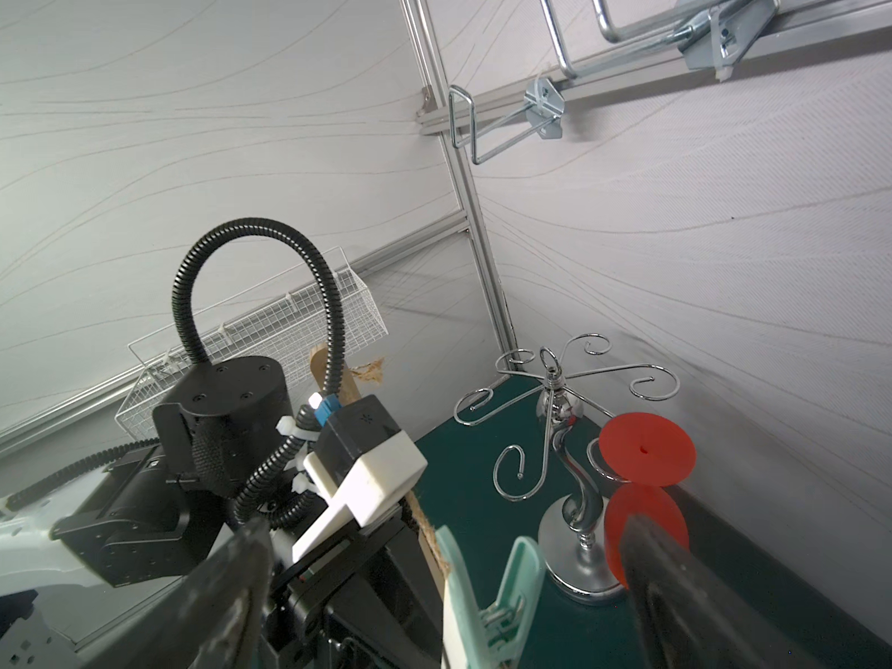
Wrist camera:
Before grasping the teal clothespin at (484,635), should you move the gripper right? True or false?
true

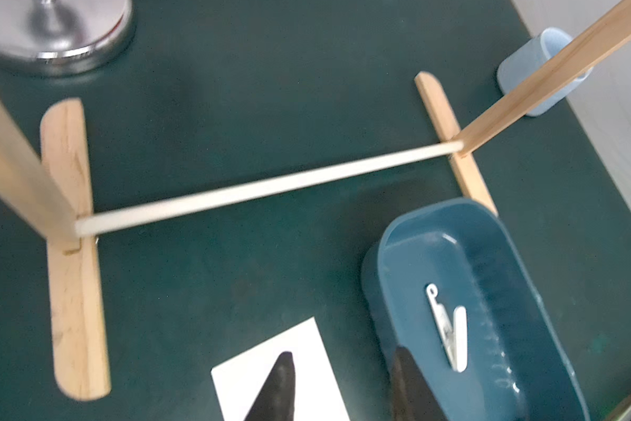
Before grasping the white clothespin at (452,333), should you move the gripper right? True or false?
true

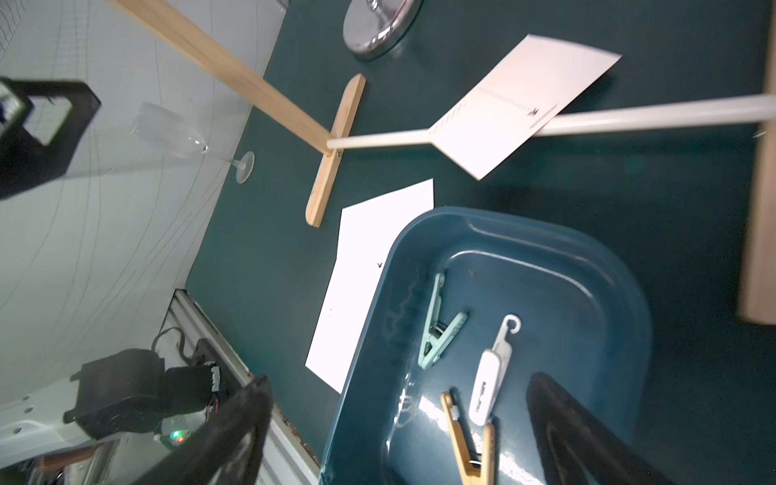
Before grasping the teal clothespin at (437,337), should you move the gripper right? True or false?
true

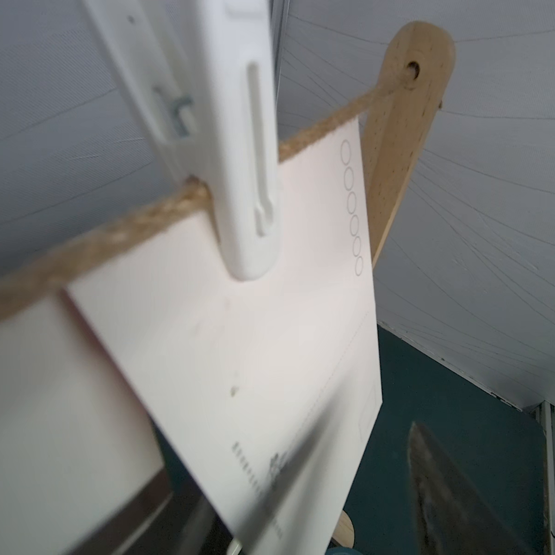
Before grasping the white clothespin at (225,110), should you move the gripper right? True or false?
false

